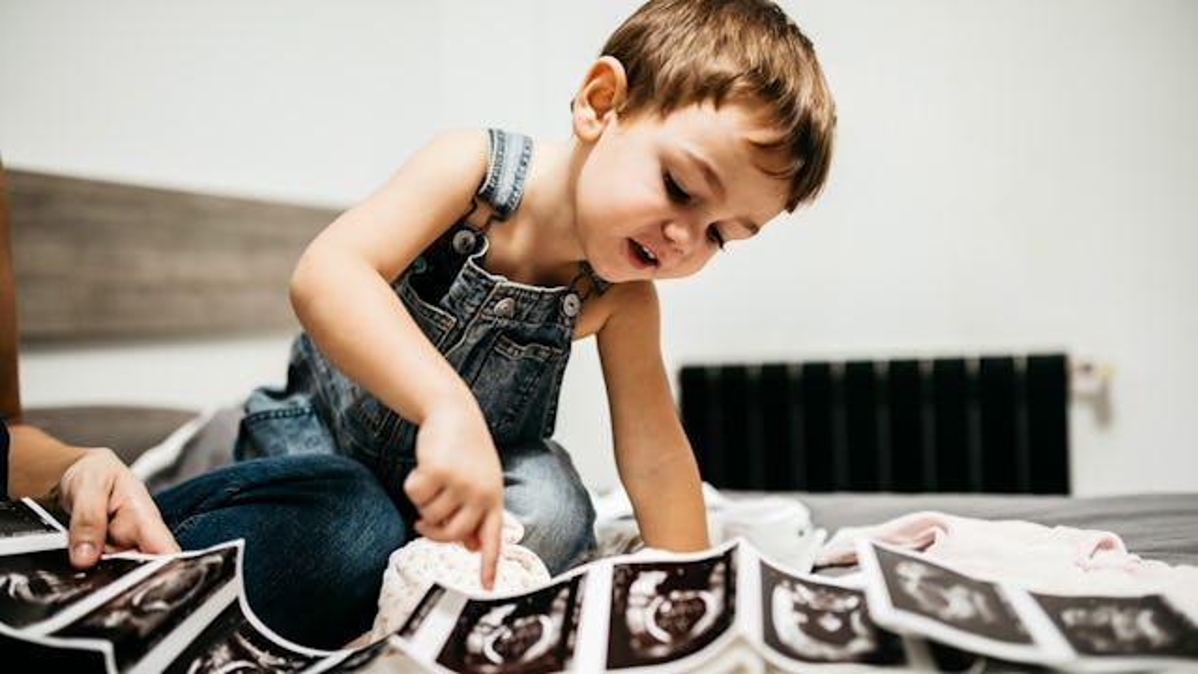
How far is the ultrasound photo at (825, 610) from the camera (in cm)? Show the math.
Edge pixels: (760, 614), (906, 655)
Real span ≈ 8.7 cm
Span in the image = √((906 - 760)² + (655 - 614)²) = 152 px
Focal length ≈ 800 px
Depth = focal length · real span / span in the image = 800 · 8.7 / 152 = 45.8 cm
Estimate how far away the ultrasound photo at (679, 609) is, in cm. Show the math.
Edge pixels: (608, 612), (736, 612)
Real span ≈ 7.6 cm
Span in the image = 736 - 608 = 128 px
Depth = focal length · real span / span in the image = 800 · 7.6 / 128 = 47.5 cm
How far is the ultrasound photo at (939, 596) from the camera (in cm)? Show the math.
Edge pixels: (872, 580), (1032, 635)
Real span ≈ 9.6 cm
Span in the image = √((1032 - 872)² + (635 - 580)²) = 169 px
Depth = focal length · real span / span in the image = 800 · 9.6 / 169 = 45.4 cm
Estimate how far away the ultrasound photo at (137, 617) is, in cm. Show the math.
Edge pixels: (93, 638), (238, 547)
Real span ≈ 10.2 cm
Span in the image = √((238 - 93)² + (638 - 547)²) = 171 px
Depth = focal length · real span / span in the image = 800 · 10.2 / 171 = 47.7 cm
